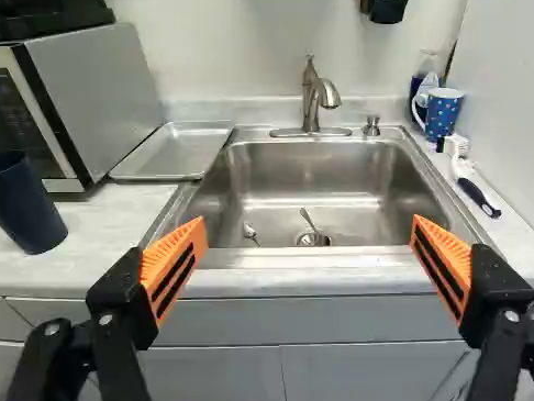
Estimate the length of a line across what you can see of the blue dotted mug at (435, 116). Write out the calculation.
Real span: about 13.7 cm
Edges: (428, 139), (446, 88)
Span in pixels = sqrt((446 - 428)^2 + (139 - 88)^2) = 54 px
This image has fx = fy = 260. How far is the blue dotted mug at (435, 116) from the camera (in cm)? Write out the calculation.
Distance from the camera = focal length * real span / span in pixels = 260 * 13.7 / 54 = 66.0 cm
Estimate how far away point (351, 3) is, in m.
0.700
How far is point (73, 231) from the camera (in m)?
0.467
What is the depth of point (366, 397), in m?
0.548
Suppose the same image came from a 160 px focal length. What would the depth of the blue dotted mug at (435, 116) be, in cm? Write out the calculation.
Distance from the camera = focal length * real span / span in pixels = 160 * 13.7 / 54 = 40.6 cm
